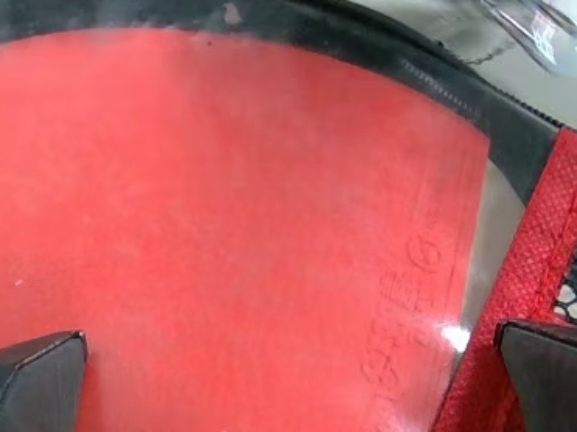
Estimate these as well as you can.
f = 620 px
- distance from camera to pixel x=476, y=429: 10.2 cm
- the flat table tennis paddle at x=137, y=292 camera range: 10.9 cm
- 3D distance between the flat table tennis paddle at x=137, y=292 and pixel x=476, y=429: 6.3 cm
- pixel x=76, y=317 distance from viewpoint: 10.4 cm
- camera range to pixel x=342, y=52: 14.5 cm
- pixel x=433, y=210 / pixel x=76, y=317 distance: 7.2 cm
- pixel x=450, y=292 / pixel x=342, y=52 distance: 6.2 cm
